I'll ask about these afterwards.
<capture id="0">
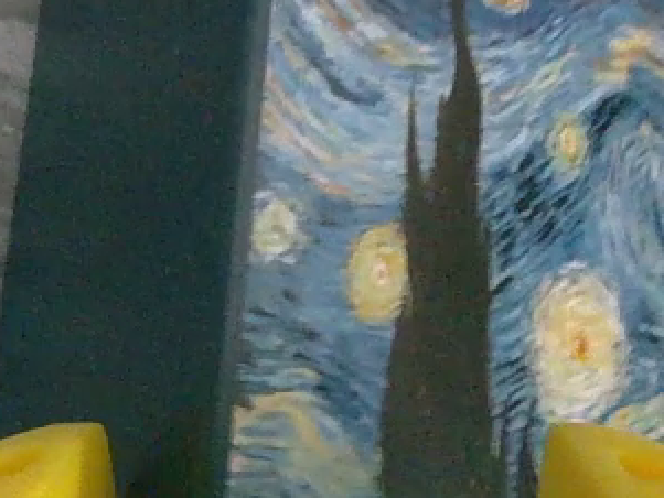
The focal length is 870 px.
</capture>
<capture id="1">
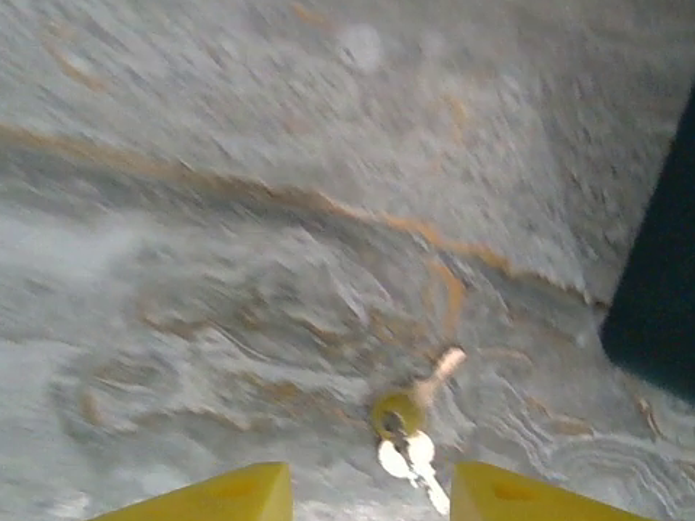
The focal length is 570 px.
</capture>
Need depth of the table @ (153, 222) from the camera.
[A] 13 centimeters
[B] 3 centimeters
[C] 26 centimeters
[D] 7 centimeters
[A]
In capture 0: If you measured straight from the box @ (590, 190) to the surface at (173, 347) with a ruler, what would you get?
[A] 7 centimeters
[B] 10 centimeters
[A]
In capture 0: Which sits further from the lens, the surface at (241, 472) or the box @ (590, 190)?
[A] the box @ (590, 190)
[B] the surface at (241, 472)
[A]
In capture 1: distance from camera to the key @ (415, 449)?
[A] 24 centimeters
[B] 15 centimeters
[B]
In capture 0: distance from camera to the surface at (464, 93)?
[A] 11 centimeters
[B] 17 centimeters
[A]
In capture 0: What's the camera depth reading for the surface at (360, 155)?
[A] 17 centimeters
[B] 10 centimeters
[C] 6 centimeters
[B]
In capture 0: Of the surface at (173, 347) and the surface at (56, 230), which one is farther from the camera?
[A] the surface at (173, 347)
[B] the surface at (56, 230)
[B]
